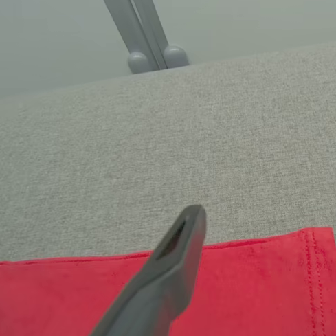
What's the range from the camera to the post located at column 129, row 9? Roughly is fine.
Roughly 61 cm.
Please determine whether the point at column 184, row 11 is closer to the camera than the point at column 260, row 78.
No.
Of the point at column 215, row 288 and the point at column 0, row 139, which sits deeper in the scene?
The point at column 0, row 139.
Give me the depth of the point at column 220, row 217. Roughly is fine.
Roughly 21 cm.
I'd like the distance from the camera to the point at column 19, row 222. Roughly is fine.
Roughly 26 cm.
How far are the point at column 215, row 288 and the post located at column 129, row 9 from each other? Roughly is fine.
Roughly 55 cm.
